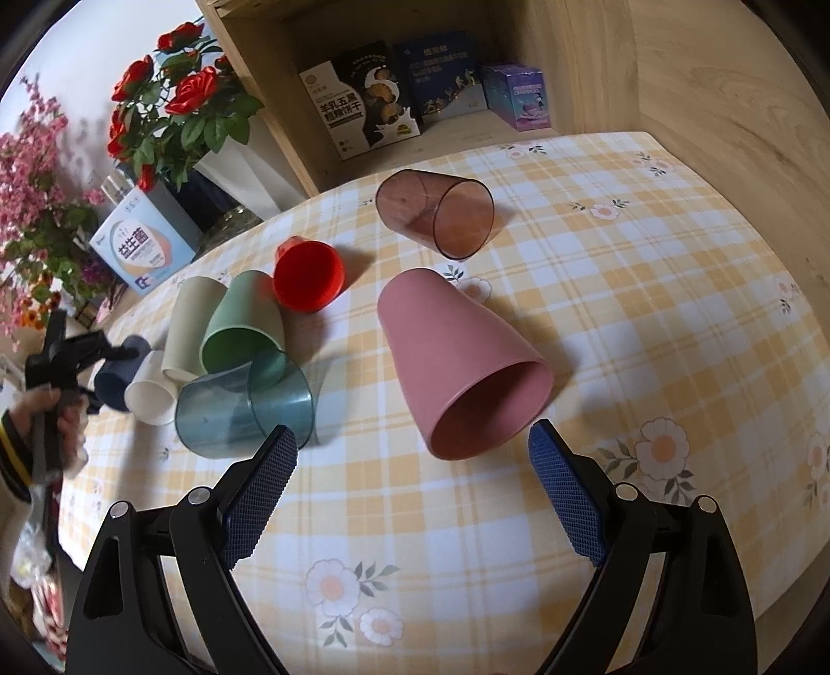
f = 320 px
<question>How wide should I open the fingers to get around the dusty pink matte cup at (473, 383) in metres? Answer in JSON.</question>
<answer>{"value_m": 0.062}</answer>
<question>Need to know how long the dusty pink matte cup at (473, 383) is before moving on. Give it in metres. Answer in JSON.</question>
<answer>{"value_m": 0.117}</answer>
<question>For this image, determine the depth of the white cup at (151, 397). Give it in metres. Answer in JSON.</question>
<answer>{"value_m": 0.259}</answer>
